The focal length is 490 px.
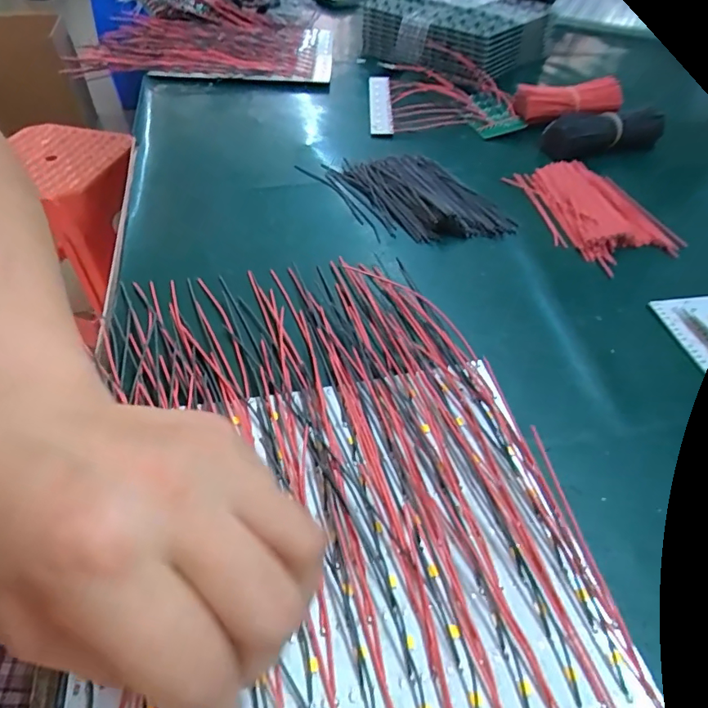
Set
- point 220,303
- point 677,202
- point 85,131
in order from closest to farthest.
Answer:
point 220,303
point 677,202
point 85,131

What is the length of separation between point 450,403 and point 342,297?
0.110m

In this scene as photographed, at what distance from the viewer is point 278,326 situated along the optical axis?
1.006ft

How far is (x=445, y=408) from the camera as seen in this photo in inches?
10.54

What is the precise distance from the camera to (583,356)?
0.304 metres

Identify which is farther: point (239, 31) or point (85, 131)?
point (85, 131)

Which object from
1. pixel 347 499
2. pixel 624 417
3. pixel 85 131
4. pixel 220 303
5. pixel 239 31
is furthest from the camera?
pixel 85 131

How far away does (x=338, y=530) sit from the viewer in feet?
0.729

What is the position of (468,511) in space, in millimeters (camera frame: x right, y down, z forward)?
(54, 75, 232)

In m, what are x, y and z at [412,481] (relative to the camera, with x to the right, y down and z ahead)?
(0.029, 0.063, 0.242)

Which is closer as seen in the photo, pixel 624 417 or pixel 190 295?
pixel 624 417

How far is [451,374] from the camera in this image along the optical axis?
284 mm

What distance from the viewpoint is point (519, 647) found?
19.5cm

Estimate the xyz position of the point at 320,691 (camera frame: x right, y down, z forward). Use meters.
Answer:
(-0.012, 0.126, 0.183)

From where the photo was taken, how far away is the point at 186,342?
293 mm

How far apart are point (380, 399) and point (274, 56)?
599 mm

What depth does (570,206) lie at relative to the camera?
39.7 cm

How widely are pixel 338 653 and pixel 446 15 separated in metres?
0.680

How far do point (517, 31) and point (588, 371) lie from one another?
0.522m

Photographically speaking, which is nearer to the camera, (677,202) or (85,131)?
(677,202)

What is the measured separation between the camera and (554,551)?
21.8 centimetres

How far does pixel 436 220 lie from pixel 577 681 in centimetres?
29.9

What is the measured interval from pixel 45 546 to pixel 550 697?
182 mm
